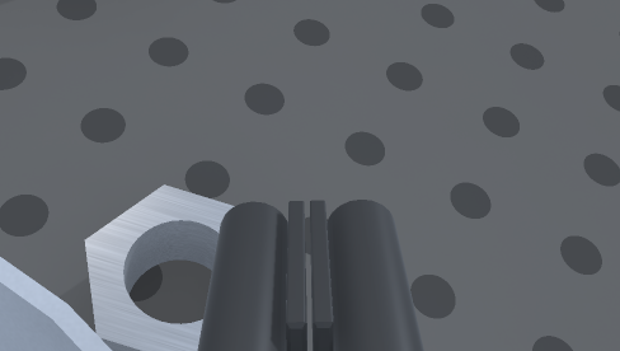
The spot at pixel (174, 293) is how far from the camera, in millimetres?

172

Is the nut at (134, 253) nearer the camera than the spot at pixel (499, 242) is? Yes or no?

yes

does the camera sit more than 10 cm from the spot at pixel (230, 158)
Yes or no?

yes

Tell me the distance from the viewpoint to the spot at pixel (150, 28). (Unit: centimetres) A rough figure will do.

22

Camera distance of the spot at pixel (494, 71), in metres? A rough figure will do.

0.23

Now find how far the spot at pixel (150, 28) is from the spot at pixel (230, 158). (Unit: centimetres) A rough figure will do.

5

